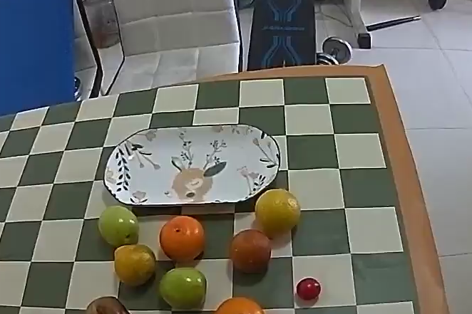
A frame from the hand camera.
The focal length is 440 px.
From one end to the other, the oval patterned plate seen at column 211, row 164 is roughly 27.7 cm.
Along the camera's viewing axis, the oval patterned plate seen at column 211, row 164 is 67.8 cm out.
